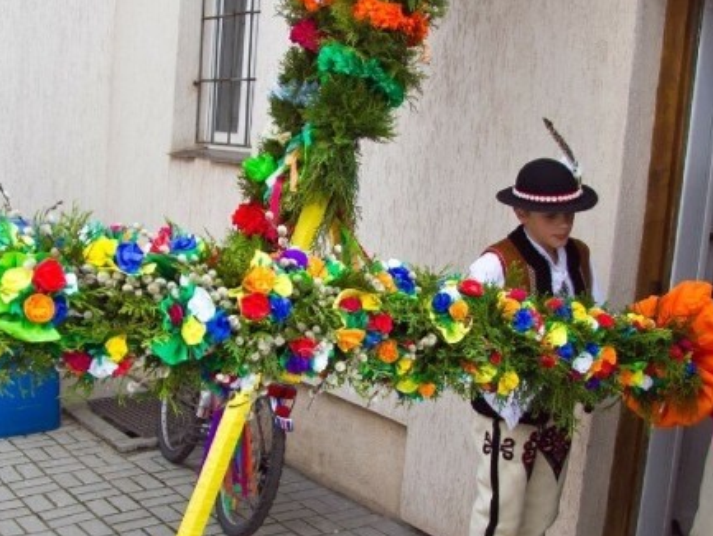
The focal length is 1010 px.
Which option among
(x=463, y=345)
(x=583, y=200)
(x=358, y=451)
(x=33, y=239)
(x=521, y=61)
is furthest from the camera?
(x=358, y=451)

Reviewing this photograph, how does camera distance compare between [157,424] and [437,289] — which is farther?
[157,424]

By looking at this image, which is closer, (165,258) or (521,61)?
(165,258)

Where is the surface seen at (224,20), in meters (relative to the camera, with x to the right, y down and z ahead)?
(-0.89, -1.67, 6.89)

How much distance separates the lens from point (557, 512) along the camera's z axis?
12.6ft

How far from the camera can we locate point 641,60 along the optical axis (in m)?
4.00

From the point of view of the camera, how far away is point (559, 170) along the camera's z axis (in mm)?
3609

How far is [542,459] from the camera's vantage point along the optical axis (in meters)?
3.69

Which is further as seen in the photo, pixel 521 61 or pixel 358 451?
pixel 358 451

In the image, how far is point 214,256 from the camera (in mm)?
2643

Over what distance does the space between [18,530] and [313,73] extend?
8.75ft

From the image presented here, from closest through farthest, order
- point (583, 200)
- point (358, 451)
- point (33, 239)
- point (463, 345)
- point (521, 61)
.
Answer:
point (33, 239)
point (463, 345)
point (583, 200)
point (521, 61)
point (358, 451)

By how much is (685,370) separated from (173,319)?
164 centimetres

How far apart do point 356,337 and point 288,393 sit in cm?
90

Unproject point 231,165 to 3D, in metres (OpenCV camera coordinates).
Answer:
(-0.79, -0.64, 6.35)

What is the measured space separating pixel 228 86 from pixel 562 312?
4.31 meters

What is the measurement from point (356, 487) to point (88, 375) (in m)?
3.31

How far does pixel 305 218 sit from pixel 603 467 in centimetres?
162

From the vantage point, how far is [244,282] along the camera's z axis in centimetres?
257

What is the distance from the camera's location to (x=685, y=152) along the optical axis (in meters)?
4.10

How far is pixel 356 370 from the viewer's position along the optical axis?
2.71 metres

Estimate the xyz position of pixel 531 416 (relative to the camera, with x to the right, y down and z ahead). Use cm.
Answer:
(63, 53, 362)

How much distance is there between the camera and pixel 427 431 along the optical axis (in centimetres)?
493
